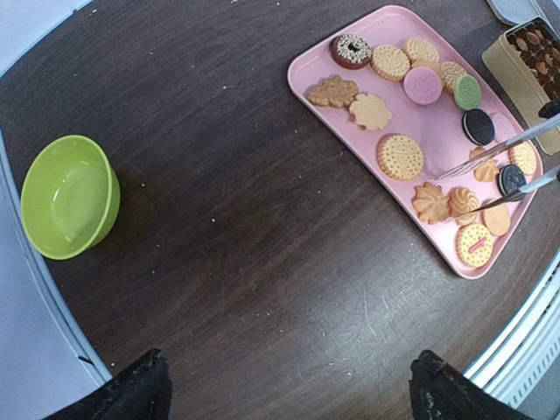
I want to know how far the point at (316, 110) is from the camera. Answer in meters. 0.273
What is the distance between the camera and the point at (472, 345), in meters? 0.269
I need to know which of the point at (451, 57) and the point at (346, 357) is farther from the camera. point at (451, 57)
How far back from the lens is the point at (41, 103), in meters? 0.270
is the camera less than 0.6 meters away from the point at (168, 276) Yes.
